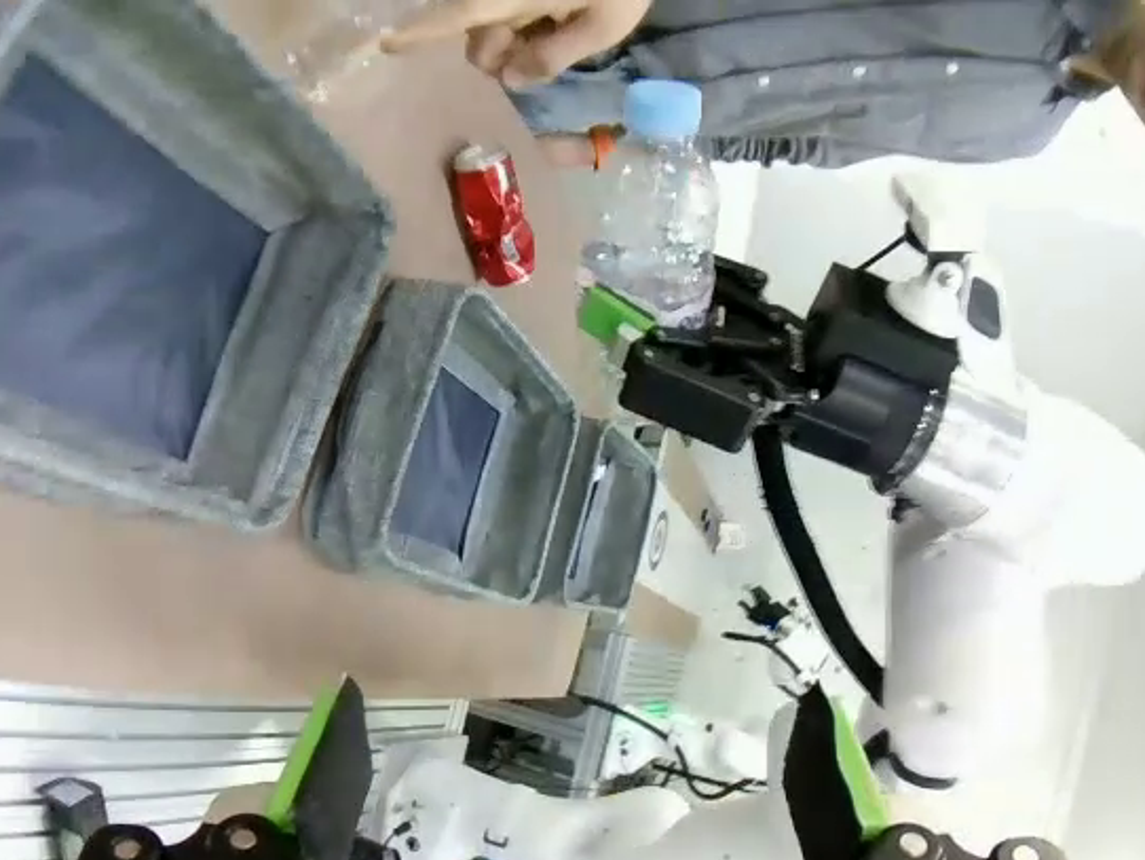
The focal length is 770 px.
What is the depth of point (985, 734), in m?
0.348
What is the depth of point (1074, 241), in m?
1.821
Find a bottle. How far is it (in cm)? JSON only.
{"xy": [651, 248], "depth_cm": 30.7}
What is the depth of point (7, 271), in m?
0.296
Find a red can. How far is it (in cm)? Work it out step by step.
Pixel: (497, 231)
Edges: (463, 222), (522, 206)
Apparent size = sqrt((522 - 463)**2 + (222 - 206)**2) = 61 px
Physical size ~ 5.5 cm
Distance from the camera = focal length * physical size / apparent size = 770 * 5.5 / 61 = 69.4 cm
